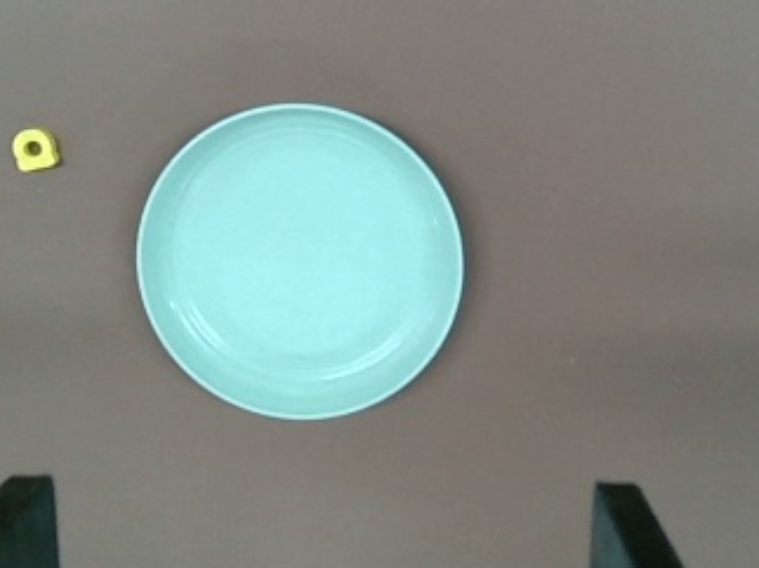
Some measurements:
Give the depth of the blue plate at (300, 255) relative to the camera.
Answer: 57.2 centimetres
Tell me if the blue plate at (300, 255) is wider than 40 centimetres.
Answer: no
